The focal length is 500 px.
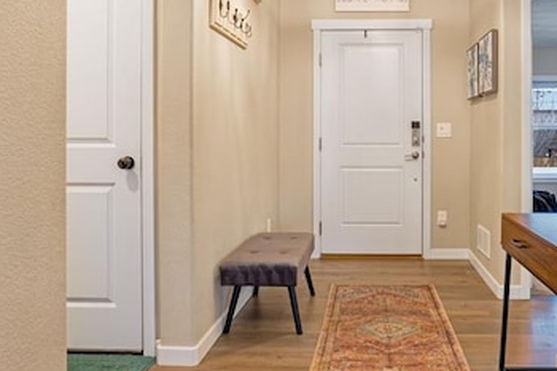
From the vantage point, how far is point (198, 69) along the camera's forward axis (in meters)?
2.52

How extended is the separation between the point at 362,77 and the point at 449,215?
1474 millimetres

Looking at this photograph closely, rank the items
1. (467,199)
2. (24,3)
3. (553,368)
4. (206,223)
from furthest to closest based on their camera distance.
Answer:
(467,199), (206,223), (553,368), (24,3)

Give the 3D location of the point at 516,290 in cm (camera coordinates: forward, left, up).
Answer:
(326, -161, -71)

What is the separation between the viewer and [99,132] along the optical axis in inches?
107

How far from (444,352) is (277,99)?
8.67 ft

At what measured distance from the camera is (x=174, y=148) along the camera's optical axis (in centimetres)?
252

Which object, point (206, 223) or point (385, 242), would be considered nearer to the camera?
point (206, 223)

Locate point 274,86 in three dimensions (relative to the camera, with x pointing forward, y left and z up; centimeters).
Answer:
(431, 2, 86)

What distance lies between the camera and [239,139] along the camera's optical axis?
129 inches

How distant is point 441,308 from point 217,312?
1.39 m

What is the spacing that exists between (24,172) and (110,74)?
139cm

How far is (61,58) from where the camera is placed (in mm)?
1511

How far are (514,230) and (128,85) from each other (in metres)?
1.97

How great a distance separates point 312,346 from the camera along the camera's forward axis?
2.78 meters

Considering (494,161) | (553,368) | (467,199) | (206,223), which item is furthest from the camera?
(467,199)

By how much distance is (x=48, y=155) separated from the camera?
149 centimetres

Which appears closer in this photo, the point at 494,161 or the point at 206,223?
the point at 206,223

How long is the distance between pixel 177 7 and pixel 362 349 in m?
1.96

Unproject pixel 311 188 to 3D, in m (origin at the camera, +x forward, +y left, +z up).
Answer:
(4.57, -0.31, -0.02)

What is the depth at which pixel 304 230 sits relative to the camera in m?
4.59

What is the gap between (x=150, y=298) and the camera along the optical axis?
275cm

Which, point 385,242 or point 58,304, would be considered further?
point 385,242
